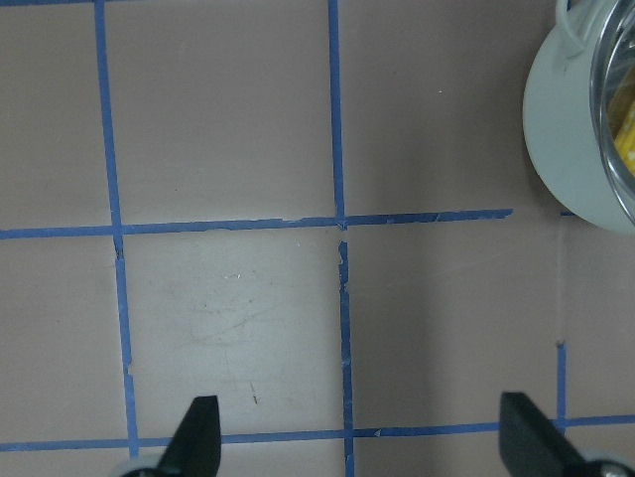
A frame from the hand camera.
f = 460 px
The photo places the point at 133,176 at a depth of 0.489 metres.
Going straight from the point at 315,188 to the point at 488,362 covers 0.274 metres.
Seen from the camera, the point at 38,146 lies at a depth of 0.484 metres.
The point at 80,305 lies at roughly 0.502 metres from the camera.
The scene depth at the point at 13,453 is 0.518 metres.
